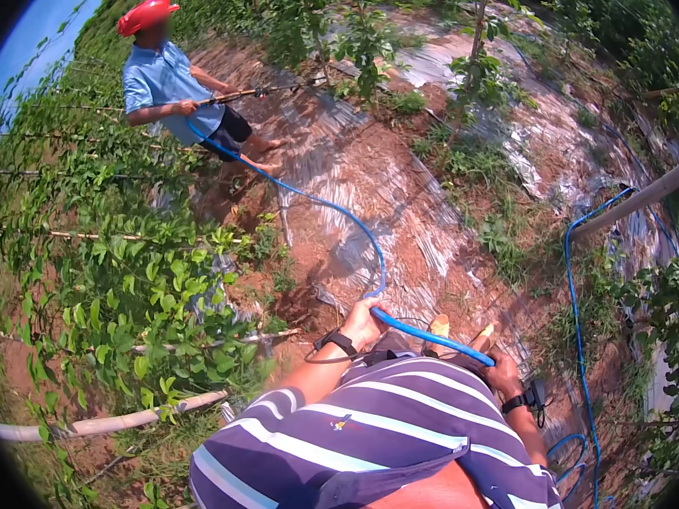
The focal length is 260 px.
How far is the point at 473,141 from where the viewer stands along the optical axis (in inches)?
57.37

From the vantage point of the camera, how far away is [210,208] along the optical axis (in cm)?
180.9

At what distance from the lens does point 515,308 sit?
1.153 m

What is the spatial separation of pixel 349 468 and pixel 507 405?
0.444 m

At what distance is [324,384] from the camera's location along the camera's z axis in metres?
0.472

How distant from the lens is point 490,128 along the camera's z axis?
4.566 feet

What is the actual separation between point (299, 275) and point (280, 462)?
138.8cm

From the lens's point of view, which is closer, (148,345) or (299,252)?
(148,345)

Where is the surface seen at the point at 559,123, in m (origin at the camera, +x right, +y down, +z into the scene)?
(1.769, -1.052, 1.348)

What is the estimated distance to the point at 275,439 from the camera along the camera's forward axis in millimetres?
200

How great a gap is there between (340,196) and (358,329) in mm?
1178

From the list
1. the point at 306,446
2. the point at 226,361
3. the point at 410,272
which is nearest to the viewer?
the point at 306,446

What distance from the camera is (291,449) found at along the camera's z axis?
0.605 ft

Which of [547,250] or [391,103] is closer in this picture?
[547,250]

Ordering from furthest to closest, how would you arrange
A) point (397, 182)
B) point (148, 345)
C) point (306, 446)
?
1. point (397, 182)
2. point (148, 345)
3. point (306, 446)

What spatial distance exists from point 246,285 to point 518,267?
1624 millimetres

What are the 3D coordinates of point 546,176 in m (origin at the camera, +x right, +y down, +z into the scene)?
(1.356, -0.504, 1.269)

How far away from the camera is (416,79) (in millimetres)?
1679

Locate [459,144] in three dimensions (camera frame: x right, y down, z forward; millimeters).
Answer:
(765, -703, 1439)

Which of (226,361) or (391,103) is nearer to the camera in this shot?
(226,361)

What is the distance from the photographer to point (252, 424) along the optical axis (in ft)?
0.743

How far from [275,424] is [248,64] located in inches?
134.98

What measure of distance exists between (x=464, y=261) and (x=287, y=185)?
1195 millimetres
